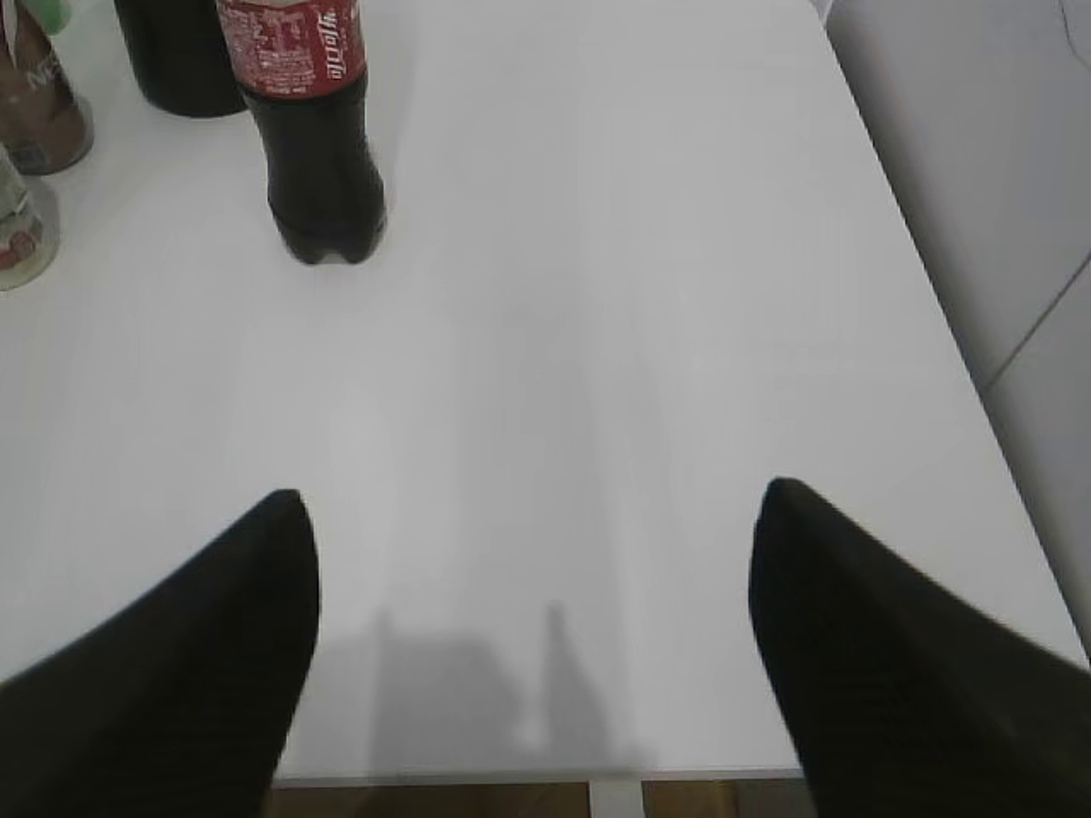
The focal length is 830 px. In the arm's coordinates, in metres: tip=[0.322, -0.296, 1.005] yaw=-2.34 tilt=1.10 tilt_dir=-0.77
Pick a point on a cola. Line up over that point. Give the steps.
Cola: at (316, 120)
Where the gripper would land: below the image
Offset right in the image ≈ -0.097 m
Offset up in the image ≈ 0.277 m
Image right, in the arm's axes = (cos(yaw), sin(yaw)) = (cos(-2.34), sin(-2.34)) = (-0.696, -0.718)
Image up, in the arm's axes = (-sin(yaw), cos(yaw)) = (0.718, -0.696)
Move = offset right × image right + offset up × image up = -0.097 × (-0.696, -0.718) + 0.277 × (0.718, -0.696) = (0.266, -0.123) m
Target = tip + move = (0.322, -0.296) + (0.266, -0.123) = (0.588, -0.419) m
Length of the move = √(0.266² + (-0.123)²) = 0.293 m
Lined up already (within 0.02 m)? 0.293 ≥ 0.02, so no
